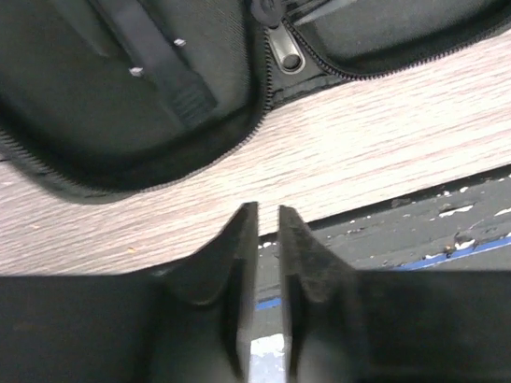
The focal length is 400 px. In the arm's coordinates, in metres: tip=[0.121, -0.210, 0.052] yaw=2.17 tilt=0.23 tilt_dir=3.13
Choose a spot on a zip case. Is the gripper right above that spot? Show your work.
Zip case: pixel (115, 49)
Where the gripper would land: (254, 147)
Error right in the image ≈ -0.041 m
Error up in the image ≈ 0.060 m
Image right, in the arm's axes = (cos(yaw), sin(yaw)) = (cos(2.17), sin(2.17)) = (-0.564, 0.826)
Image up, in the arm's axes = (-sin(yaw), cos(yaw)) = (-0.826, -0.564)
Move = error right × image right + error up × image up = -0.041 × (-0.564, 0.826) + 0.060 × (-0.826, -0.564) = (-0.026, -0.068) m
Target = tip + move = (0.121, -0.210) + (-0.026, -0.068) = (0.095, -0.278) m
Distance to move = √((-0.026)² + (-0.068)²) = 0.073 m
Lined up (within 0.02 m)? 0.073 ≥ 0.02, so no
